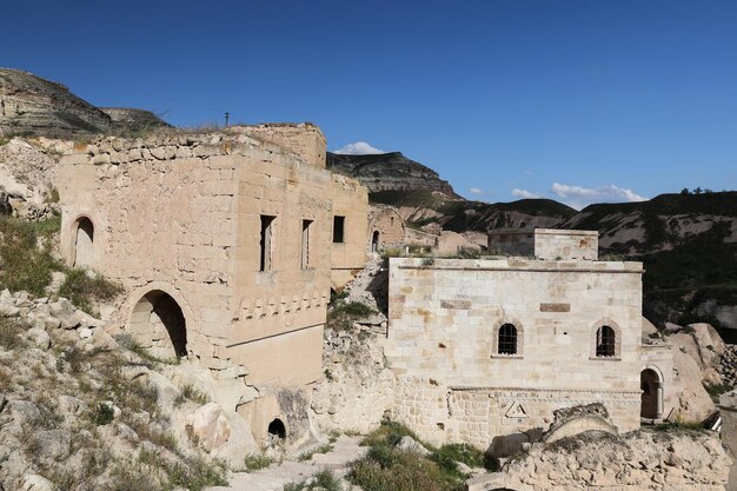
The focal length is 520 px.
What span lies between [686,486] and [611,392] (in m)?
3.93

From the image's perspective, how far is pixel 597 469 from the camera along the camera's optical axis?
9812 mm

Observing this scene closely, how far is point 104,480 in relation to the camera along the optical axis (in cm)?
545

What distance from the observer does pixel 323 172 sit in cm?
1062

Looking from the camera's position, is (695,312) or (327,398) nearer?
(327,398)

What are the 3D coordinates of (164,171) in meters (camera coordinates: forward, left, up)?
(8.66, 3.40, 1.23)

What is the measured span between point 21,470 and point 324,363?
7.42 m

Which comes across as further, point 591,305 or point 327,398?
point 591,305

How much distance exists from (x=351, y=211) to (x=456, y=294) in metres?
4.63

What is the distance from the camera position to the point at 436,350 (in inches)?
530

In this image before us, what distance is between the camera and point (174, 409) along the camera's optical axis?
7.27m

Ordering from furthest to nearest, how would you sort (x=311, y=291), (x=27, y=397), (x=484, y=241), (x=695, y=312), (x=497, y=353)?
1. (x=484, y=241)
2. (x=695, y=312)
3. (x=497, y=353)
4. (x=311, y=291)
5. (x=27, y=397)

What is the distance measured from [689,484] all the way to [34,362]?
443 inches

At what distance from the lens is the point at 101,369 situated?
7.11 meters

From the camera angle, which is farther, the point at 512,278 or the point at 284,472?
the point at 512,278

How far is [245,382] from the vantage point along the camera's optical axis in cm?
863

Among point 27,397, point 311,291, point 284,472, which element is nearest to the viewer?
point 27,397

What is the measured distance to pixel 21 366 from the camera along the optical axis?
6180 millimetres

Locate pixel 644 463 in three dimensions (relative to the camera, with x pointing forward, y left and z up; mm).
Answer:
(9930, -5266, -4154)

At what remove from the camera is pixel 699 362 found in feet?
69.7

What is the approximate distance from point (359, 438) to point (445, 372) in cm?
328

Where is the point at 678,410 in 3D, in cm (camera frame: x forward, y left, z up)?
(1711, -1020, -542)

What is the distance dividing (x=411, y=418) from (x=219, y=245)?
7693 mm
